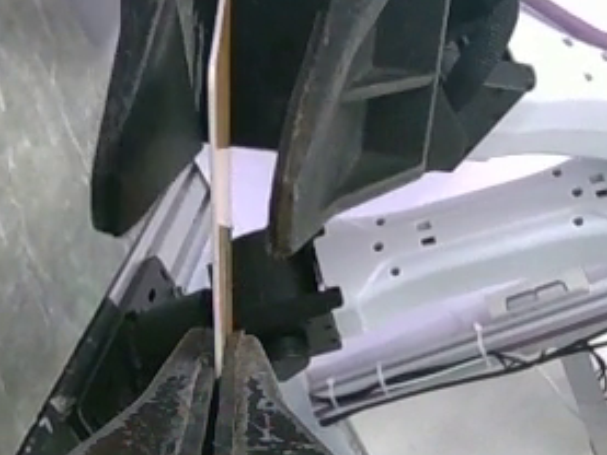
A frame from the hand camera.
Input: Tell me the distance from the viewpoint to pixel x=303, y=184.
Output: Approximately 17.0 cm
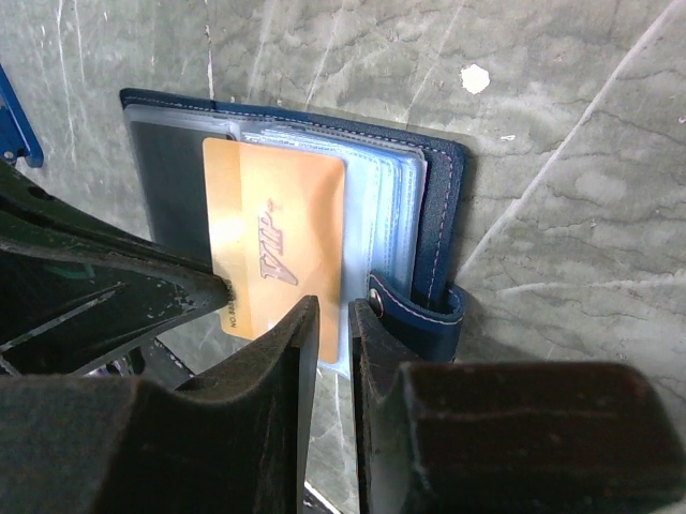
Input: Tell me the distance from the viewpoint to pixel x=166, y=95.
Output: Approximately 17.8 cm
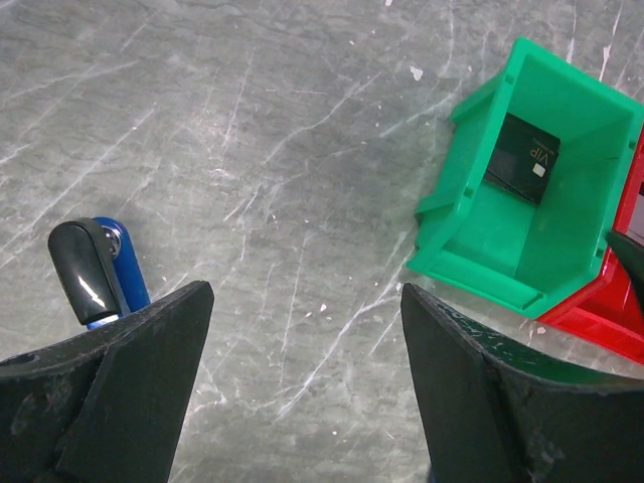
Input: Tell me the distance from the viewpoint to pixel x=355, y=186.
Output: Approximately 33.4 cm
